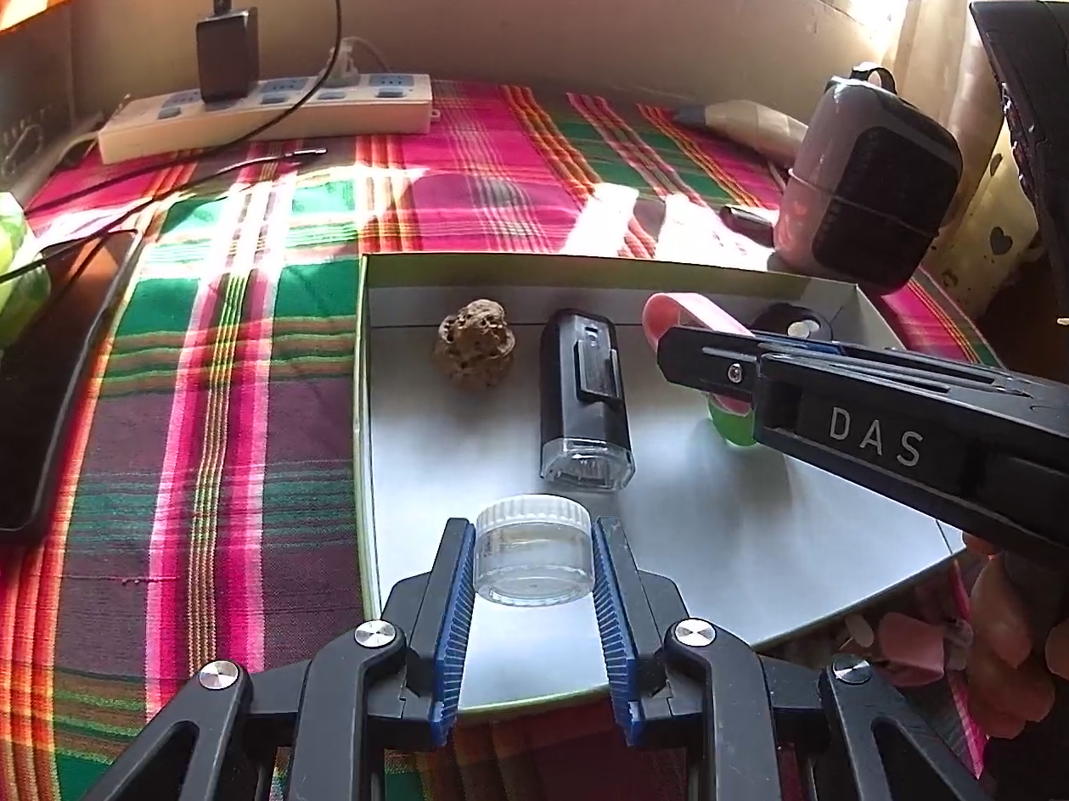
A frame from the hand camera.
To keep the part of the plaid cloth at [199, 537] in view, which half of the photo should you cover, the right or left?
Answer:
right
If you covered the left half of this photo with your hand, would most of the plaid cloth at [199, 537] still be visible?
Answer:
no
